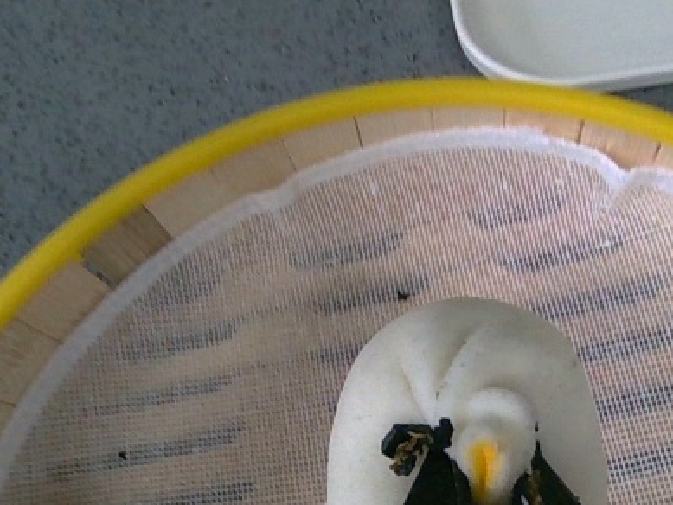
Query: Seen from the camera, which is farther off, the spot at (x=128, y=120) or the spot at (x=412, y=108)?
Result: the spot at (x=128, y=120)
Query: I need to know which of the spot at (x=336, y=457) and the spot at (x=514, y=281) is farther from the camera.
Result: the spot at (x=514, y=281)
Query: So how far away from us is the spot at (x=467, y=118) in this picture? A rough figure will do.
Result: around 16 cm
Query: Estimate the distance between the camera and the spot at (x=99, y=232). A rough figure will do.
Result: around 16 cm
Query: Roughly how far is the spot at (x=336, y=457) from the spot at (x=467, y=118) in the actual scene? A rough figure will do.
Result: around 9 cm
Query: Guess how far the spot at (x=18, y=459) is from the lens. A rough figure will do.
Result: around 16 cm
